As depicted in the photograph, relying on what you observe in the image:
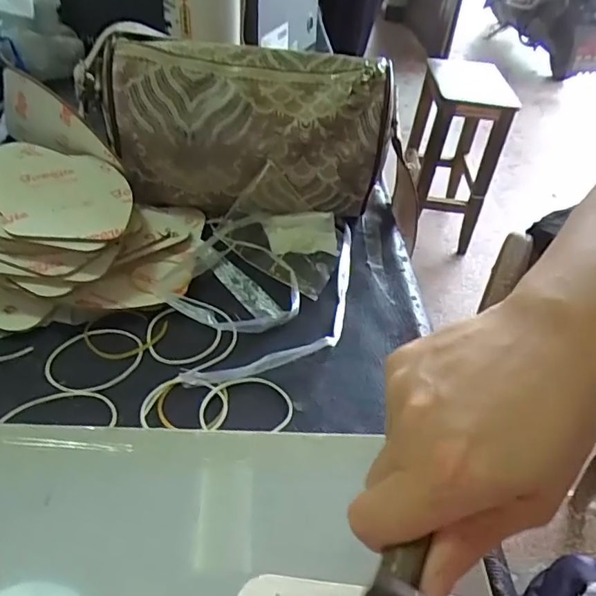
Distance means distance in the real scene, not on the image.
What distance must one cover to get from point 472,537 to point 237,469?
5.44 inches

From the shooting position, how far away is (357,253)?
0.487m

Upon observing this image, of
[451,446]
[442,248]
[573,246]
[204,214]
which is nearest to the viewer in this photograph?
[451,446]

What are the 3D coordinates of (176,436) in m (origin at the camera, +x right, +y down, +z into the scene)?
(-0.067, 0.076, 0.300)

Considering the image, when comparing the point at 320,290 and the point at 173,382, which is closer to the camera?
the point at 173,382

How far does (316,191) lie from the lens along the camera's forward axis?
1.517ft

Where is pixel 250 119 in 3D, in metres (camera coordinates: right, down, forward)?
(-0.037, -0.140, 0.431)

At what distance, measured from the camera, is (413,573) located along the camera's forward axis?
19.1 centimetres

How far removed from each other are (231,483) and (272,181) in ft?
0.833

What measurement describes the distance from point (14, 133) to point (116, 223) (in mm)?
208

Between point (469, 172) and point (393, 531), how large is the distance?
6.584 feet

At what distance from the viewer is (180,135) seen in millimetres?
431

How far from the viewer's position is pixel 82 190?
15.92 inches

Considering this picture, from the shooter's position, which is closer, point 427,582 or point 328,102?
point 427,582

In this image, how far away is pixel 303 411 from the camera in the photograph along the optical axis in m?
0.348

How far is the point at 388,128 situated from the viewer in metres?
0.444

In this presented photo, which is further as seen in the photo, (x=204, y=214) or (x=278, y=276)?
(x=204, y=214)

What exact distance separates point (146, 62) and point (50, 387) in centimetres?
25.2

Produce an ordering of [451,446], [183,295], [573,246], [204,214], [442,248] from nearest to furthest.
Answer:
[451,446], [573,246], [183,295], [204,214], [442,248]

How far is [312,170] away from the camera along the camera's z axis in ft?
1.477

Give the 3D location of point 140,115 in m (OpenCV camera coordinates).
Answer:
(-0.123, -0.142, 0.428)

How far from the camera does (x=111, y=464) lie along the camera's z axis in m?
0.289
